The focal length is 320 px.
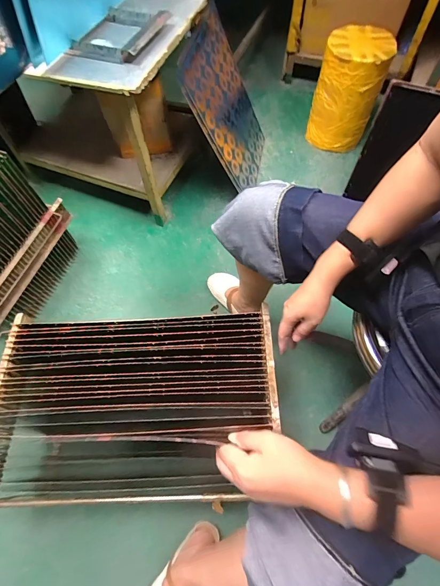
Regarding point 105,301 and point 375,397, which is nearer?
point 375,397

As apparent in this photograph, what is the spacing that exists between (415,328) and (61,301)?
963 mm

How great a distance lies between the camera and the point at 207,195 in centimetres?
118.1

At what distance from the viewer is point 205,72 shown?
924 millimetres

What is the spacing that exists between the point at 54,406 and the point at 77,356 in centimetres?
10.4

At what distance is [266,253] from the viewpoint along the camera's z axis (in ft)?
1.897

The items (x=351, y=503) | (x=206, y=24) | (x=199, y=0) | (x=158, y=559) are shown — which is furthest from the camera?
(x=206, y=24)

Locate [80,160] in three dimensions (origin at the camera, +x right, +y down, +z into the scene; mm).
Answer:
(-483, -461, 1100)

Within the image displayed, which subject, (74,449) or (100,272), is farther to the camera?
(100,272)

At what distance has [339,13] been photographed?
141.8cm

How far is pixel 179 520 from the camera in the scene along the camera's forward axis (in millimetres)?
752

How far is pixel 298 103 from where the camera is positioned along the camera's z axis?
4.748 feet

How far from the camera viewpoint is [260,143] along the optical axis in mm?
1264

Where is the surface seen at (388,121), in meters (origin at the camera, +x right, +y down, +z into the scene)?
(0.324, -0.329, 0.608)

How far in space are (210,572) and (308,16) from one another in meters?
1.884

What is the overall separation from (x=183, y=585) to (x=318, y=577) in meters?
0.395

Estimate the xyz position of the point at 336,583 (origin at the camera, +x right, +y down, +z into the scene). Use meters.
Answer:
(0.132, 0.328, 0.357)

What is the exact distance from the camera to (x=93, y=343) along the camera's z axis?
687 mm

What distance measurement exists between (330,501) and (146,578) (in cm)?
63.2

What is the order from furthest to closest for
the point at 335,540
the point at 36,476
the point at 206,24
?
the point at 206,24 → the point at 36,476 → the point at 335,540

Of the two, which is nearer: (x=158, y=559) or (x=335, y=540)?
(x=335, y=540)

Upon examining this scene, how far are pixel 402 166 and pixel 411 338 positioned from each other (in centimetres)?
22.6

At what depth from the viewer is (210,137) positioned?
0.931 metres
